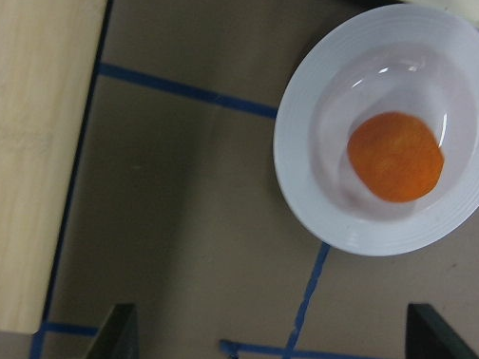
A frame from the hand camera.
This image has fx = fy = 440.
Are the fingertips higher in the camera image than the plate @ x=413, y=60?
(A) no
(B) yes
A
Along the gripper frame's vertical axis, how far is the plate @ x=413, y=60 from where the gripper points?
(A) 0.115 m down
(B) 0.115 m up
B
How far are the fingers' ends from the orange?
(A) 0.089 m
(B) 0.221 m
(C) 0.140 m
B
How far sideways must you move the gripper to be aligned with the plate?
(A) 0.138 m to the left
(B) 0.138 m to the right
B
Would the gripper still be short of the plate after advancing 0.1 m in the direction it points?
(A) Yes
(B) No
A
